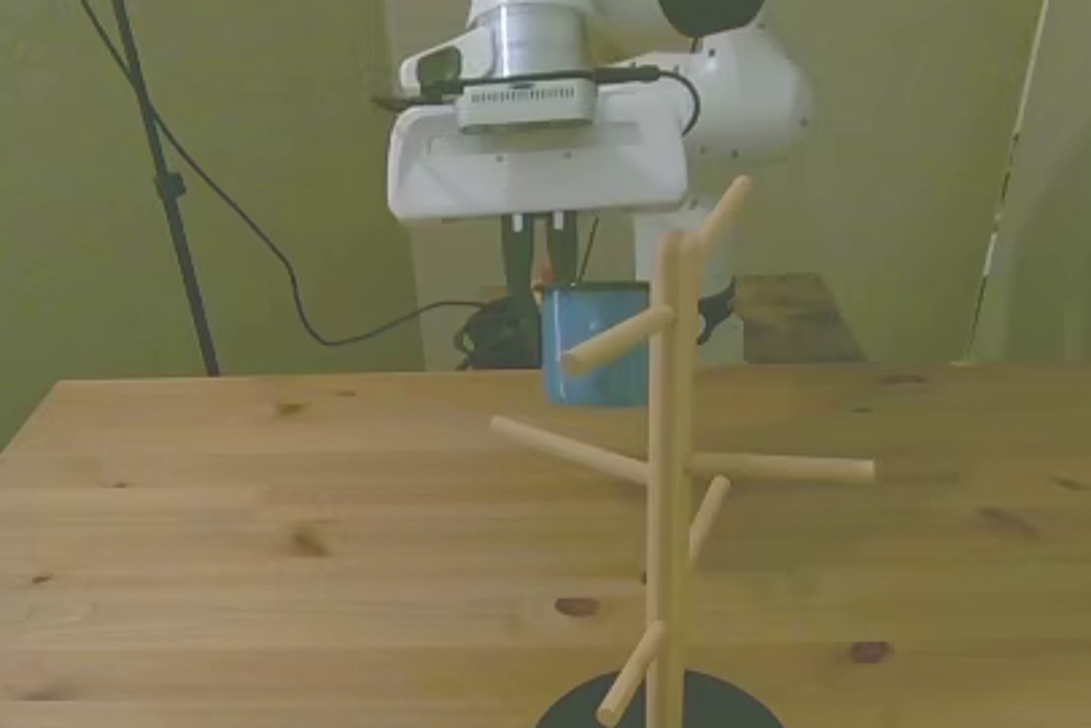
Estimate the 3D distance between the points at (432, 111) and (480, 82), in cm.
3.8
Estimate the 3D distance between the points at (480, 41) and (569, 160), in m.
0.093
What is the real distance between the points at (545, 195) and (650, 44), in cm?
15.7
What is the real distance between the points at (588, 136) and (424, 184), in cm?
11.2
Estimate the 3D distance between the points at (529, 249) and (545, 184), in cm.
4.3
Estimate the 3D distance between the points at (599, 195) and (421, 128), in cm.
12.6
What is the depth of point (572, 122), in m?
0.694
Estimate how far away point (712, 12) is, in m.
0.715
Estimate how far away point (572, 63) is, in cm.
67.6
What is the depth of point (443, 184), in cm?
70.1
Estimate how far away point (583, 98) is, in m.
0.690
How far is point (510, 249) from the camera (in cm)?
70.3
